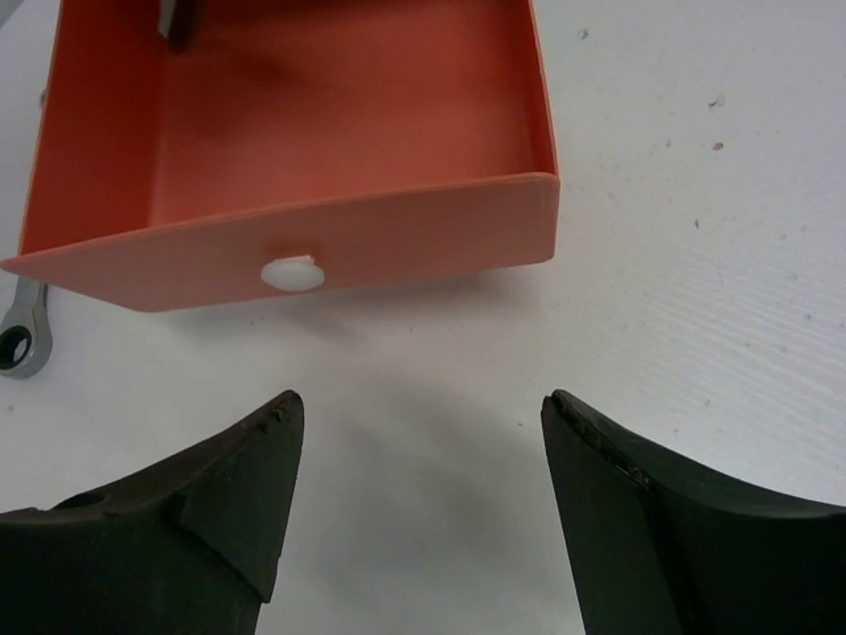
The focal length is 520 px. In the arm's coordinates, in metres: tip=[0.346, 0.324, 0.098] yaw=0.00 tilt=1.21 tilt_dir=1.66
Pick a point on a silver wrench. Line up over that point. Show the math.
Silver wrench: at (24, 327)
Going straight down, the gripper lands at: (477, 448)
Gap right in the picture ≈ -0.281 m
Gap up in the picture ≈ 0.082 m
Picture right, in the arm's axes = (cos(yaw), sin(yaw)) = (cos(0.00), sin(0.00)) = (1.000, 0.000)
Picture up, in the arm's axes = (-sin(yaw), cos(yaw)) = (0.000, 1.000)
Move = gap right × picture right + gap up × picture up = -0.281 × (1.000, 0.000) + 0.082 × (0.000, 1.000) = (-0.281, 0.082) m
Target = tip + move = (0.346, 0.324) + (-0.281, 0.082) = (0.065, 0.406) m
Distance to move = √((-0.281)² + 0.082²) = 0.293 m
Already lined up (within 0.02 m)? 0.293 ≥ 0.02, so no
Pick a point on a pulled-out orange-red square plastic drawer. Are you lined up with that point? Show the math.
Pulled-out orange-red square plastic drawer: at (365, 138)
Going straight down, the gripper lands at: (477, 448)
Gap right in the picture ≈ -0.033 m
Gap up in the picture ≈ 0.125 m
Picture right, in the arm's axes = (cos(yaw), sin(yaw)) = (cos(0.00), sin(0.00)) = (1.000, 0.000)
Picture up, in the arm's axes = (-sin(yaw), cos(yaw)) = (0.000, 1.000)
Move = gap right × picture right + gap up × picture up = -0.033 × (1.000, 0.000) + 0.125 × (0.000, 1.000) = (-0.033, 0.125) m
Target = tip + move = (0.346, 0.324) + (-0.033, 0.125) = (0.313, 0.449) m
Distance to move = √((-0.033)² + 0.125²) = 0.129 m
Lined up (within 0.02 m)? 0.129 ≥ 0.02, so no
